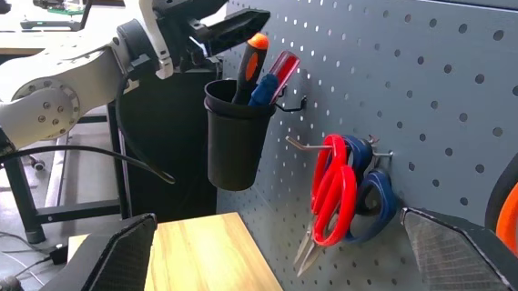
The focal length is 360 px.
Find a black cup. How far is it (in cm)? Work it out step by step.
Pixel: (237, 126)
Opposite edges: (208, 135), (265, 135)
Apparent size = 265 − 208 = 57 px
Actual size ≈ 6.5 cm
Distance = focal length × actual size ÷ apparent size = 360 × 6.5 ÷ 57 = 41.1 cm
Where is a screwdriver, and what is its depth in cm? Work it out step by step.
Pixel: (257, 46)
Opposite edges: (240, 104), (260, 34)
Apparent size = √((260 − 240)² + (104 − 34)²) = 73 px
Actual size ≈ 7.3 cm
Distance = focal length × actual size ÷ apparent size = 360 × 7.3 ÷ 73 = 36.0 cm
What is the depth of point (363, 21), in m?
0.292
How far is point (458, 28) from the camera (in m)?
0.212
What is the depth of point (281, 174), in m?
0.481
